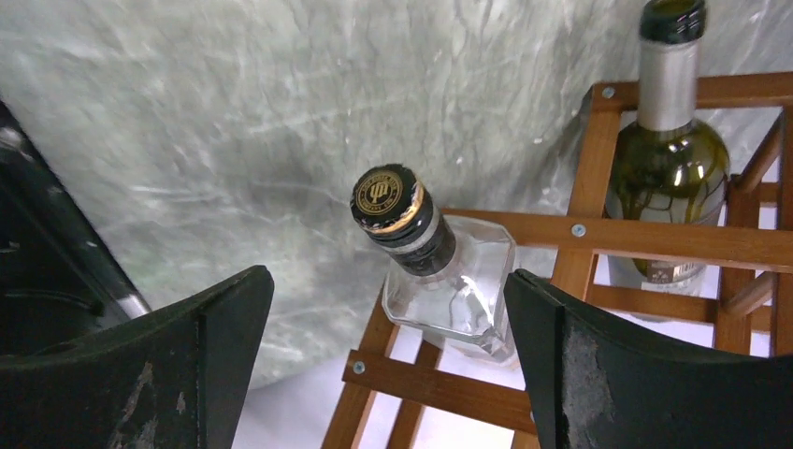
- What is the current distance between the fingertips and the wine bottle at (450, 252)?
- 1.6 inches
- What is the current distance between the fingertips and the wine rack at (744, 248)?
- 7.3 inches
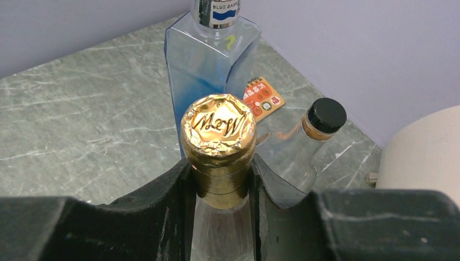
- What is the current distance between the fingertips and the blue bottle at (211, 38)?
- 3.4 inches
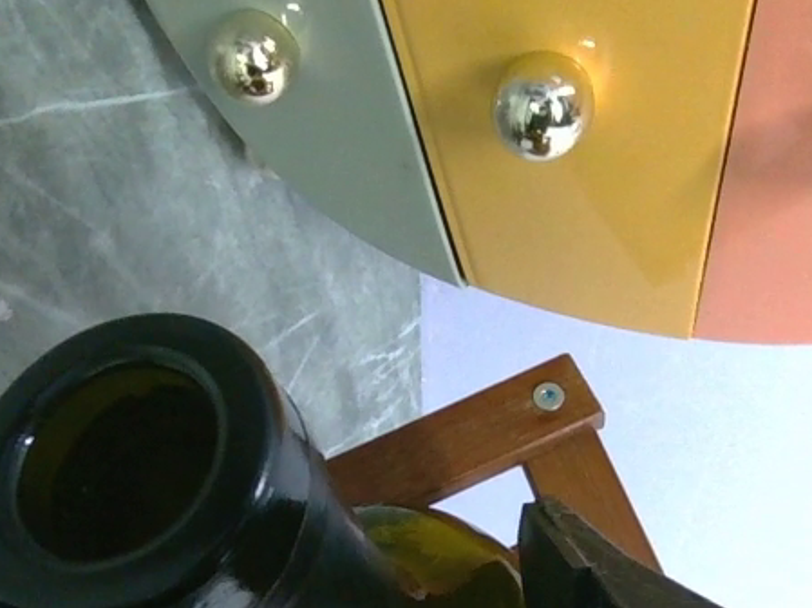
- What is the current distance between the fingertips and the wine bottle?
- 3.2 inches
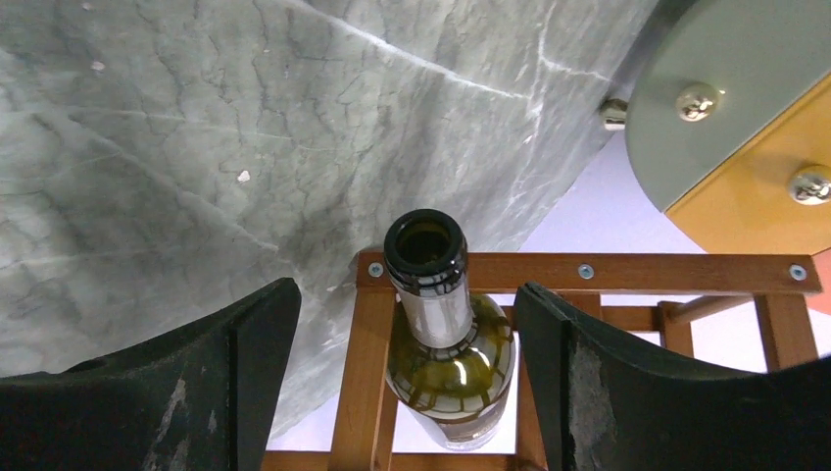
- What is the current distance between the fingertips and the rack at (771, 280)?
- 7.3 inches
